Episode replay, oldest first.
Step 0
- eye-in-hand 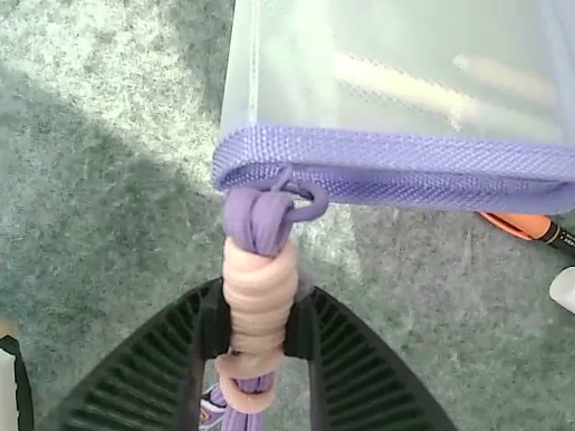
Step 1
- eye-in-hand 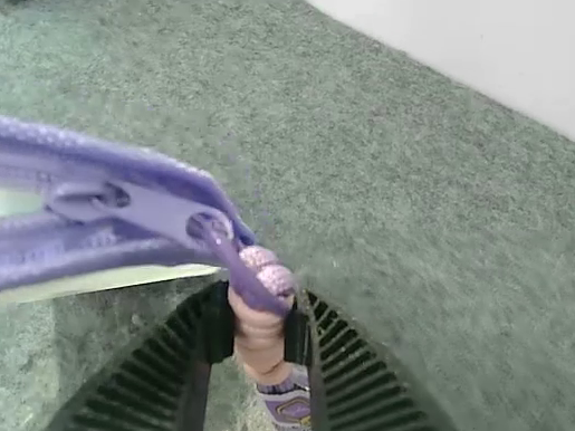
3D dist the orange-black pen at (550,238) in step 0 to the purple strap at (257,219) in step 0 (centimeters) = 19.2
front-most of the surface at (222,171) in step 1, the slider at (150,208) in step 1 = slider at (150,208) in step 1
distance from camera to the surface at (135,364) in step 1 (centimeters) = 9.8
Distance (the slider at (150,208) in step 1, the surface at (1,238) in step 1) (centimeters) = 3.6
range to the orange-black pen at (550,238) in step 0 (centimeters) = 24.5
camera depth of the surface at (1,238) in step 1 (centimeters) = 11.4
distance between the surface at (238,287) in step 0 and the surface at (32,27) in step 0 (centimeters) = 21.1
